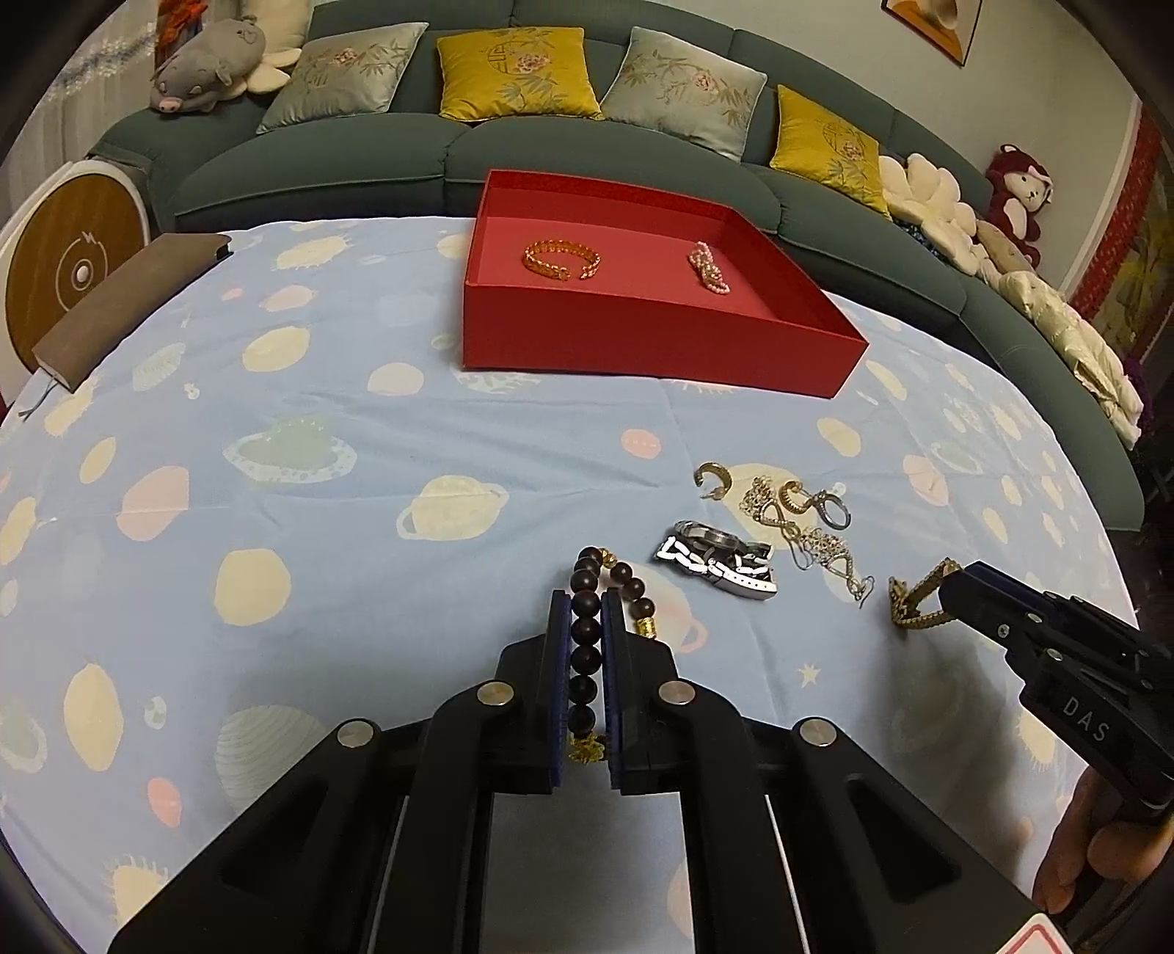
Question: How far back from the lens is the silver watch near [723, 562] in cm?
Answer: About 17.1 cm

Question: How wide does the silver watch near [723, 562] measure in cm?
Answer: About 2.0 cm

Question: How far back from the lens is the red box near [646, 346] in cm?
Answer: About 22.2 cm

